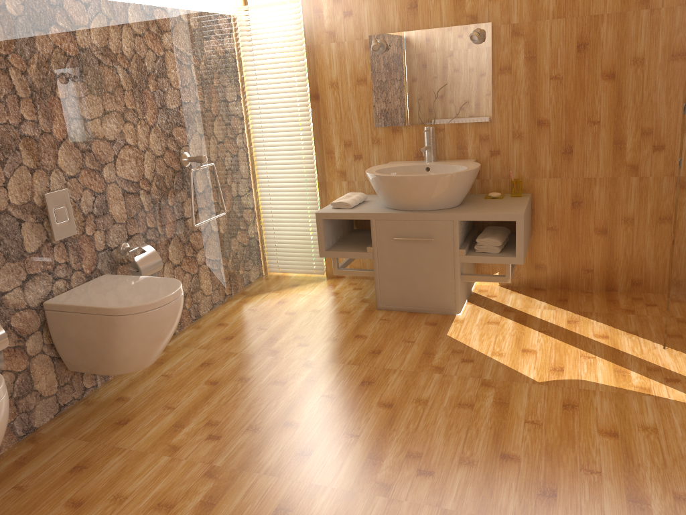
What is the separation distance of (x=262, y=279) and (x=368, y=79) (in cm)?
152

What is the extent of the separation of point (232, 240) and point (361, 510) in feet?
7.35

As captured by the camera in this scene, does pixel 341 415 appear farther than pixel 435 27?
No

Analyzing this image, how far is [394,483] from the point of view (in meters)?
1.96

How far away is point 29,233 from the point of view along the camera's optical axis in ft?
7.73

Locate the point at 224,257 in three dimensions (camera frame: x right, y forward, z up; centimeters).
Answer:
(-73, 367, 0)

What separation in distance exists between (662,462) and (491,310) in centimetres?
140

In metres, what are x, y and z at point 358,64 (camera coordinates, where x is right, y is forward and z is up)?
(0.09, 3.53, 1.14)

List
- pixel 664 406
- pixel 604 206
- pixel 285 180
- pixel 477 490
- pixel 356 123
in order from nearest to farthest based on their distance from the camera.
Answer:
pixel 477 490, pixel 664 406, pixel 604 206, pixel 356 123, pixel 285 180

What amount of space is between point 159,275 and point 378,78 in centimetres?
169

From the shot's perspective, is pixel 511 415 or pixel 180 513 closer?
pixel 180 513

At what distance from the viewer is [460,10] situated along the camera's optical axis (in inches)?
128

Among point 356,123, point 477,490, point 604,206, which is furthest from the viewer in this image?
point 356,123

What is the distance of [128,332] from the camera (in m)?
2.32

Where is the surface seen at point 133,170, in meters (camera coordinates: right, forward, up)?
(-1.02, 2.90, 0.42)

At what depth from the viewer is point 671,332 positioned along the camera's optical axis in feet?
8.63

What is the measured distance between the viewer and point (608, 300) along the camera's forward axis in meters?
3.27

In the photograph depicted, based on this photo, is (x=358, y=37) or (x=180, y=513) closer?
(x=180, y=513)

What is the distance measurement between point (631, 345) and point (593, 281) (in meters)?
0.73

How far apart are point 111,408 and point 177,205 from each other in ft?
3.75

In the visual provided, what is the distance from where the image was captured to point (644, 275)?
3309mm

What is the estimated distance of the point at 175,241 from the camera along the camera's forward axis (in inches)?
127

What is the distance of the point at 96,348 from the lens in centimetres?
239
